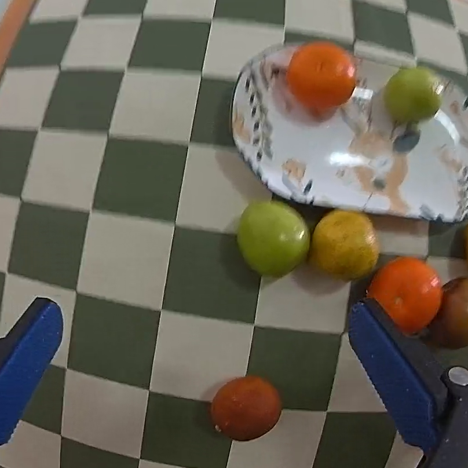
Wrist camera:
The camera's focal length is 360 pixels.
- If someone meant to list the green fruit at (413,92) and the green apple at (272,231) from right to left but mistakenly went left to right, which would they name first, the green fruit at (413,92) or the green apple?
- the green apple
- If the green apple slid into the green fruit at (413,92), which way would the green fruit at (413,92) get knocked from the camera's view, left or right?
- right
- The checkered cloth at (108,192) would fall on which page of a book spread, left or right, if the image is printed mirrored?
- right
